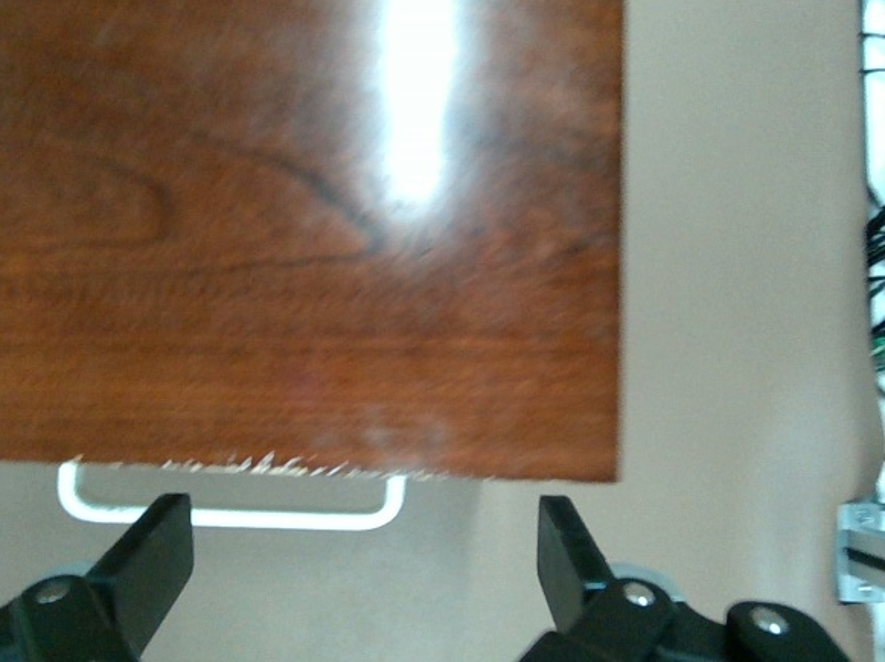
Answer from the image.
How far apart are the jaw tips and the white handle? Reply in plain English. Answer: Estimated at 35.0 centimetres.
